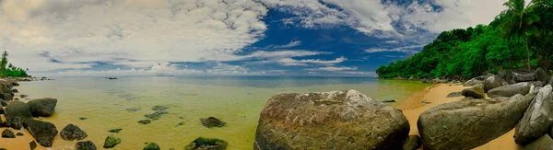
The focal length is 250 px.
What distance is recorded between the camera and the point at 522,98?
6652mm

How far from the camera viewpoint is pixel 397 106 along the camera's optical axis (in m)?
16.6

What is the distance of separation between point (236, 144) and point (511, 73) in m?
28.3

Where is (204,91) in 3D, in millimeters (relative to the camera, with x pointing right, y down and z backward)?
(-10166, 2331, -35500)

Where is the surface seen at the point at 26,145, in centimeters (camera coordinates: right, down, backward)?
(-801, 227, -809)

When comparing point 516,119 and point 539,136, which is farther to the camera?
point 516,119

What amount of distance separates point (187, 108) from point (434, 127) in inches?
597

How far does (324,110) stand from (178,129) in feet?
23.9

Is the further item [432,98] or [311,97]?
[432,98]

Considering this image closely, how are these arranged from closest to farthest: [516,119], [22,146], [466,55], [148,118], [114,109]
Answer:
[516,119] → [22,146] → [148,118] → [114,109] → [466,55]

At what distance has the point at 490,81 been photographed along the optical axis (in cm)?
1780

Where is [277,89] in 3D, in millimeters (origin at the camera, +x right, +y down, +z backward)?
(212, 2260, -38719)

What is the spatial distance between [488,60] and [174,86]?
183 feet

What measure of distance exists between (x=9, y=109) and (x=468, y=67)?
189 ft

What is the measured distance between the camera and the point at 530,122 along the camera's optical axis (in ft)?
17.4

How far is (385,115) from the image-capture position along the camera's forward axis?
6535mm

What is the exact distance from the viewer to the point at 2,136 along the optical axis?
28.1 ft

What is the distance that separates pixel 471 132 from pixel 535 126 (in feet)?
3.82

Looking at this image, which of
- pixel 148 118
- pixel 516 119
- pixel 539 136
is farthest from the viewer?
pixel 148 118

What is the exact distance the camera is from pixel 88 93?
3091 centimetres

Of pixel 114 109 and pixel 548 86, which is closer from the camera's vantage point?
pixel 548 86

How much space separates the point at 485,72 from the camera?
143 feet

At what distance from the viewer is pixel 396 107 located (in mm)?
16094
